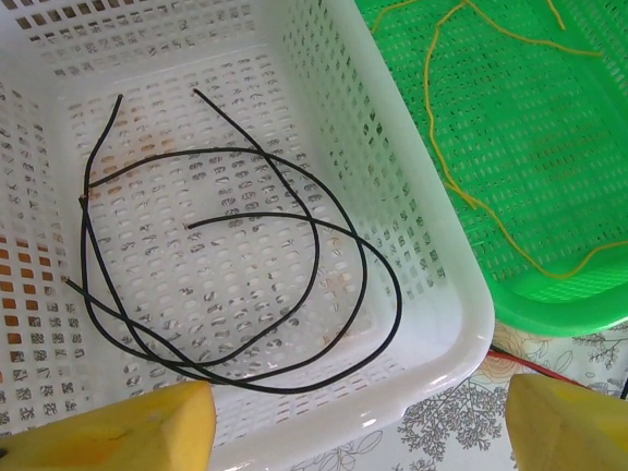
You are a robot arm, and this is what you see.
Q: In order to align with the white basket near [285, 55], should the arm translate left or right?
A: Looks like left.
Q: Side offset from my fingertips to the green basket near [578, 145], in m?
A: 0.190 m to the right to line up with the green basket near [578, 145].
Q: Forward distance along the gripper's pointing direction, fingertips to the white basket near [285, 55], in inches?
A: About 12.6 in along the axis.
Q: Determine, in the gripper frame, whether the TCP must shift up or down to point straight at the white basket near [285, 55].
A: For pointing at the white basket near [285, 55], the required vertical shift in the tool frame is up.
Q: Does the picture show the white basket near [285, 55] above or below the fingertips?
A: The white basket near [285, 55] appears above the fingertips in the picture.
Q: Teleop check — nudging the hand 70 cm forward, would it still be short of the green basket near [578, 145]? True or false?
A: false
